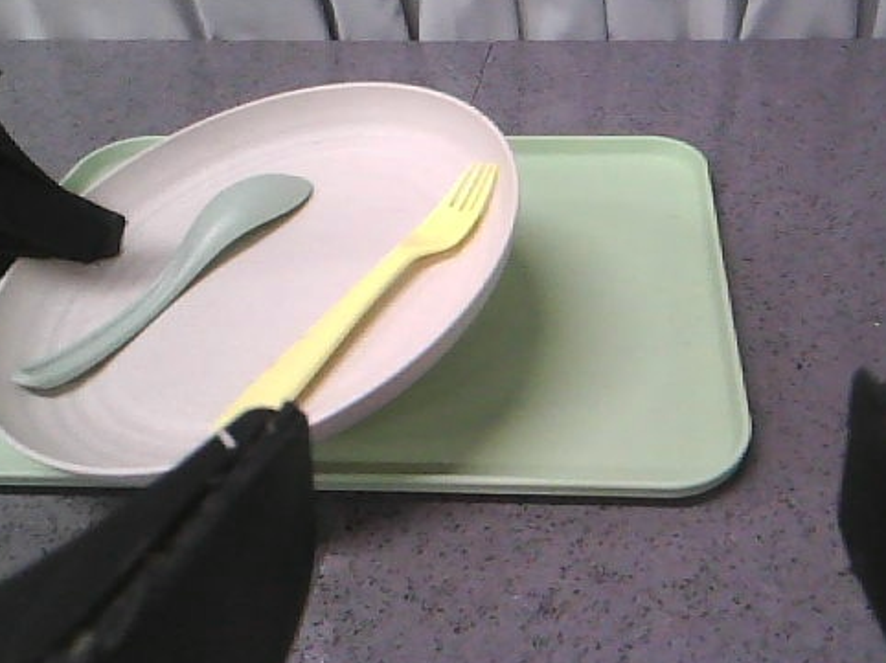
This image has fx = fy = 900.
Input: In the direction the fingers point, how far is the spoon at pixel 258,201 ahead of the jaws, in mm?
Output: 318
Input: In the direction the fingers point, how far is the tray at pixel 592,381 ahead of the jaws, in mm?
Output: 250
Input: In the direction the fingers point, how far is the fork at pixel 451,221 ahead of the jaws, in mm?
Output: 274
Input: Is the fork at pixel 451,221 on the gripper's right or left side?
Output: left
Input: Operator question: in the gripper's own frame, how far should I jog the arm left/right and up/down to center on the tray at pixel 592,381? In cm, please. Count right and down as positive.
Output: 1.3, 13.6
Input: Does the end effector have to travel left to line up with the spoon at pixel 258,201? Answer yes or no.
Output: yes
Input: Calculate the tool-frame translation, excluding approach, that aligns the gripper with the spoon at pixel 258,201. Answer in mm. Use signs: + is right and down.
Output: -149, 77
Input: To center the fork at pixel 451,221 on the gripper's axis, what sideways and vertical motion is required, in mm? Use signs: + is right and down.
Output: -50, 70
